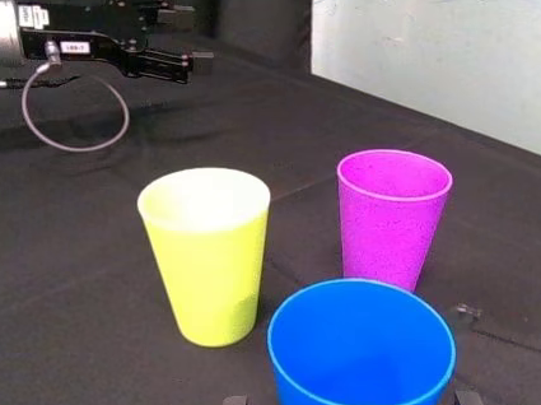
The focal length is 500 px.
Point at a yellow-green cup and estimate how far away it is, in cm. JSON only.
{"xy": [203, 213], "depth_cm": 27.5}
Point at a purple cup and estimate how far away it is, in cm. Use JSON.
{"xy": [392, 205], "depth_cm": 25.4}
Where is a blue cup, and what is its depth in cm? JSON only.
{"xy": [363, 355], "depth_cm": 21.4}
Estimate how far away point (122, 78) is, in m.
0.658
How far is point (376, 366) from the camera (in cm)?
21.4
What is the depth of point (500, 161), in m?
0.498
